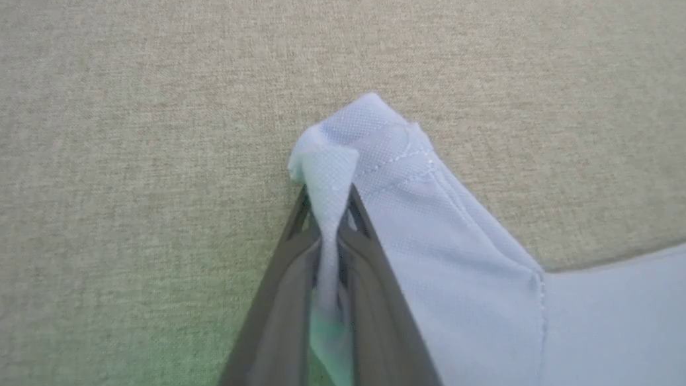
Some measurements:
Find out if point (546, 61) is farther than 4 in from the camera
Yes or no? yes
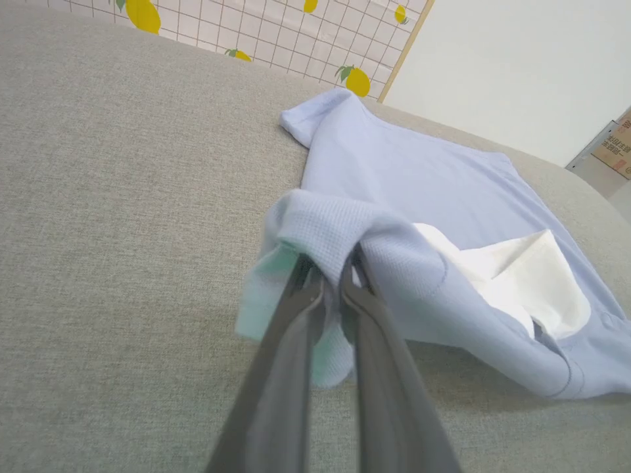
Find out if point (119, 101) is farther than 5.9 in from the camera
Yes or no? yes
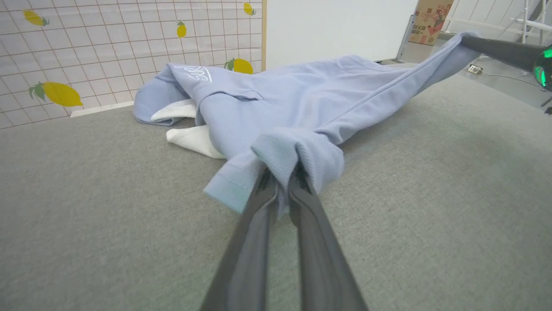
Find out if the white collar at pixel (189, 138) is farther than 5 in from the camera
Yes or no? yes
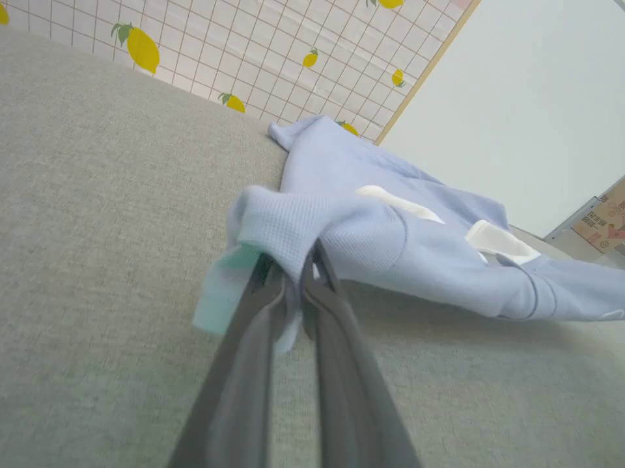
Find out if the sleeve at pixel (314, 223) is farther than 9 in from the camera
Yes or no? no
